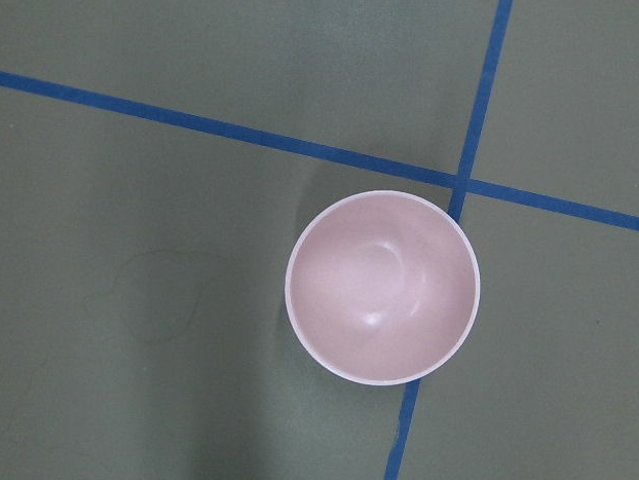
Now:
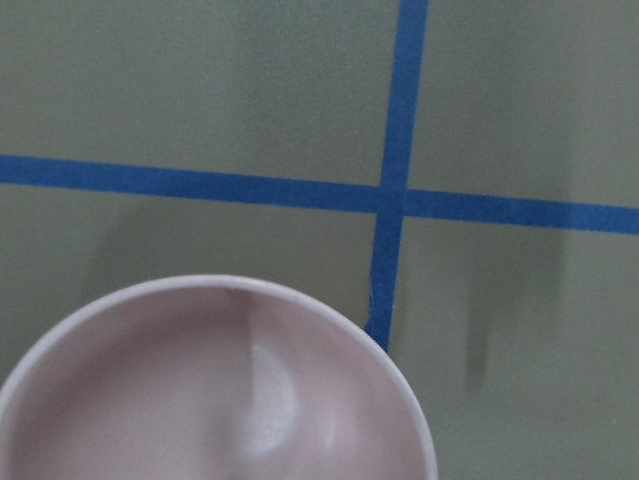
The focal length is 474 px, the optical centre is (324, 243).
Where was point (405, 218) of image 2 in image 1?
[467, 193]
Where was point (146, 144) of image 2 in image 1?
[345, 138]
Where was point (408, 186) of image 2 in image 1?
[470, 177]
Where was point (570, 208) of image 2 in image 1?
[551, 200]
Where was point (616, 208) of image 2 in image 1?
[574, 203]
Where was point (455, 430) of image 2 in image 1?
[478, 311]
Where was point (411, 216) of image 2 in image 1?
[470, 192]
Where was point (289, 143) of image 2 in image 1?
[414, 147]
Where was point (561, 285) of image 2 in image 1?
[542, 239]
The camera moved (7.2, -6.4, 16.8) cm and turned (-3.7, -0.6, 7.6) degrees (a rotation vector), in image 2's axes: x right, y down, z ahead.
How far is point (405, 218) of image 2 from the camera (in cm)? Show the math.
In image 1: (467, 193)
Lens distortion: small
Without the rotation = (467, 193) rotated by (3.7, 0.6, -7.6) degrees = (464, 143)
Disparity in y = 143 - 218 = -75 px
Pixels from centre = 143 - 243 = -100 px
Depth = (focal length · move down - pixels from centre · move ahead) / disparity = (474 · (-6.4) - (-100) · 16.8) / (-75) = (-3033.6 - (-1680)) / (-75) = -1353.6 / (-75) = 18.0 cm
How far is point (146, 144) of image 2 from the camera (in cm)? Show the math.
In image 1: (345, 138)
Lens distortion: small
Without the rotation = (345, 138) rotated by (3.7, 0.6, -7.6) degrees = (334, 103)
Disparity in x = 334 - 146 = 188 px
Pixels from centre = 334 - 324 = 10 px
Depth = (focal length · move right - pixels from centre · move ahead) / disparity = (474 · 7.2 - 10 · 16.8) / 188 = (3412.8 - 168) / 188 = 3244.8 / 188 = 17.3 cm
